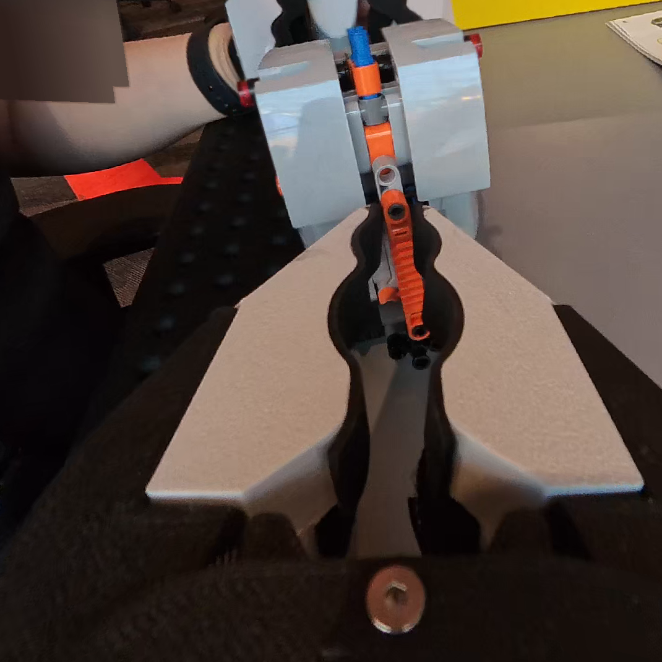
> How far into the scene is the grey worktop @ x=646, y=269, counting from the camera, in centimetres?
20.5 cm
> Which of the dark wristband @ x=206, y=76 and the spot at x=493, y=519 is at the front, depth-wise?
the spot at x=493, y=519
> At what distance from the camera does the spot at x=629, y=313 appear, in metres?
0.195 m
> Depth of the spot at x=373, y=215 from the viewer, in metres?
0.122 m
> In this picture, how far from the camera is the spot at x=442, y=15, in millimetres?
178 mm
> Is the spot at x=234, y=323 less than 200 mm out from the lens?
yes
